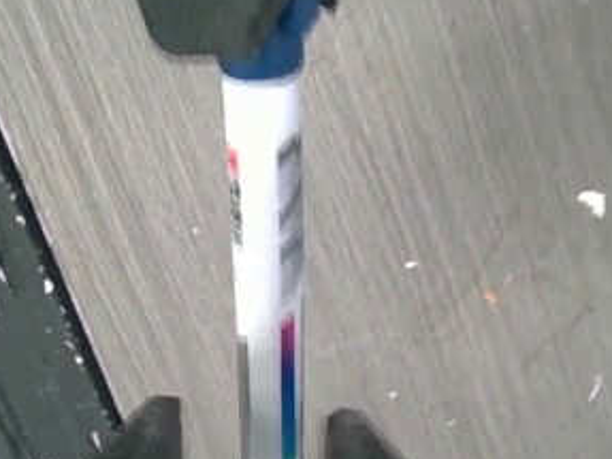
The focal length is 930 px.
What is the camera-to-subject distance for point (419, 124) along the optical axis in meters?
0.31

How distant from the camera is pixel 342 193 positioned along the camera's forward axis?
321 mm

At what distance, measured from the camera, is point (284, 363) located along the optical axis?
137mm

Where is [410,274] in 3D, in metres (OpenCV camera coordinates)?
(0.036, 0.016, 0.323)

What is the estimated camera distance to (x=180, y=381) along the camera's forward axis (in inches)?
13.83

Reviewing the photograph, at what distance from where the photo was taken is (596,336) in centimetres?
31.5

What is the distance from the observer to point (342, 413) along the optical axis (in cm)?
18.5

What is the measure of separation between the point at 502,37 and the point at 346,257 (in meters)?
0.09

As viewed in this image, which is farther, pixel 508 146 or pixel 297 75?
pixel 508 146

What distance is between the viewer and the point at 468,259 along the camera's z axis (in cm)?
31.8

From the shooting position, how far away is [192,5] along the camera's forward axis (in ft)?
0.34

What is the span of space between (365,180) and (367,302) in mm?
44

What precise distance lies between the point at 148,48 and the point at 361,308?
117 millimetres

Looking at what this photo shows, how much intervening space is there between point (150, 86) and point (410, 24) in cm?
9.2

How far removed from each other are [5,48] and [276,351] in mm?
238

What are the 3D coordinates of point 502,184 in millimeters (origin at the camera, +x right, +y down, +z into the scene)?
(64, -14, 309)

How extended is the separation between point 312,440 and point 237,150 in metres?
0.24

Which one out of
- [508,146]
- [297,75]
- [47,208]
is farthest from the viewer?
[47,208]

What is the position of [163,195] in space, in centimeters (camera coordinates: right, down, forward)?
(-5.2, -1.2, 33.4)

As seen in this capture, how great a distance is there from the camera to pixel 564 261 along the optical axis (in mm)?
311

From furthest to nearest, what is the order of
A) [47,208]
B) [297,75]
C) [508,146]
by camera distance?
1. [47,208]
2. [508,146]
3. [297,75]

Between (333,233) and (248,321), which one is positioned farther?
(333,233)
